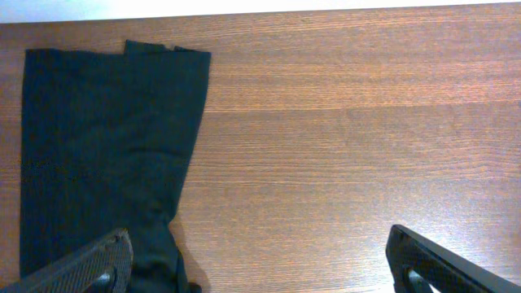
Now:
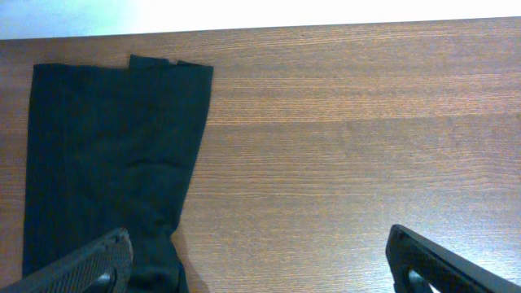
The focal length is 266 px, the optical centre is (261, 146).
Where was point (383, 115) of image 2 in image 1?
[384, 102]
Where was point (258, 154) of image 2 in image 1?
[257, 142]
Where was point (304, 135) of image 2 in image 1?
[304, 123]
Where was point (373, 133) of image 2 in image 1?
[373, 121]
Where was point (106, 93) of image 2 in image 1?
[101, 79]
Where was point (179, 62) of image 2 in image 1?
[176, 47]
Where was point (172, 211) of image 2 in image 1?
[169, 199]
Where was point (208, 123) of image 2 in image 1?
[206, 110]
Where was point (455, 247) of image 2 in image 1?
[453, 234]
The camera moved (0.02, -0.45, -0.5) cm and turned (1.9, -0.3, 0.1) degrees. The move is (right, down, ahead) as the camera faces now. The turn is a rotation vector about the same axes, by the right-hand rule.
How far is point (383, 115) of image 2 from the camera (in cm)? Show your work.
Same point in image 1: (384, 102)
Lens distortion: small
Without the rotation = (384, 102) rotated by (-1.9, 0.3, -0.1) degrees = (385, 111)
Disparity in y = 111 - 115 = -4 px, too small to triangulate
Depth by eye ~ 37.9 cm
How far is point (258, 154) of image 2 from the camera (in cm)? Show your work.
Same point in image 1: (257, 142)
Lens distortion: small
Without the rotation = (257, 142) rotated by (-1.9, 0.3, -0.1) degrees = (258, 151)
Disparity in y = 151 - 154 = -3 px, too small to triangulate
Depth by eye ~ 37.4 cm
